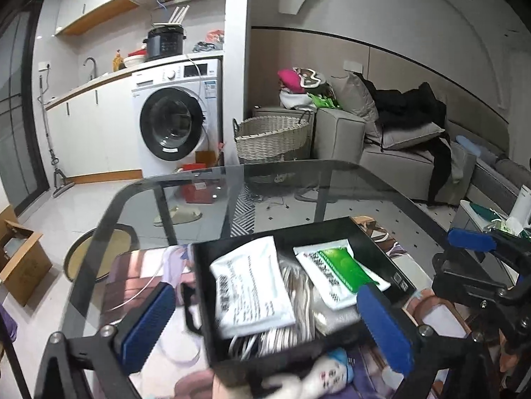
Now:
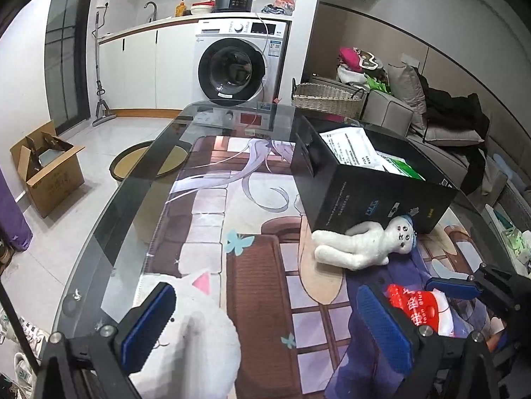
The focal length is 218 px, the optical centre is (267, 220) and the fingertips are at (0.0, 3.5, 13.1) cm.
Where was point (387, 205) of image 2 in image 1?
[308, 349]
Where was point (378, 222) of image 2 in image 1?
[296, 374]
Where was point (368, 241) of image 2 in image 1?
out of view
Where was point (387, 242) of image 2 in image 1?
[305, 397]
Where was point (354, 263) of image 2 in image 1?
out of view
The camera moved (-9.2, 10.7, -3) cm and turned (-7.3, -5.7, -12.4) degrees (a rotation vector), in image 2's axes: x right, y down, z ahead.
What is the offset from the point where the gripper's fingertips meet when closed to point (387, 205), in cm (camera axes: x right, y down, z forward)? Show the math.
Match in image 1: (308, 349)
Lens distortion: too large to triangulate
Depth ≈ 18.3 cm
Right of the camera ≈ 11.4 cm
Down from the camera ≈ -1.5 cm
From the fingertips = (right, down, depth) − fingertips = (11.4, -1.5, 18.3) − (0.0, 3.5, 13.1) = (11.4, -5.0, 5.2) cm
Between the fingers? no
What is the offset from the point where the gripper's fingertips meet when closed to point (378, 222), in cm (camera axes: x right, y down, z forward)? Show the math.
Match in image 1: (296, 374)
Lens distortion: too large to triangulate
Depth ≈ 19.9 cm
Right of the camera ≈ 11.3 cm
Down from the camera ≈ 0.2 cm
From the fingertips = (right, down, depth) − fingertips = (11.3, 0.2, 19.9) − (0.0, 3.5, 13.1) = (11.3, -3.3, 6.8) cm
Between the fingers? no
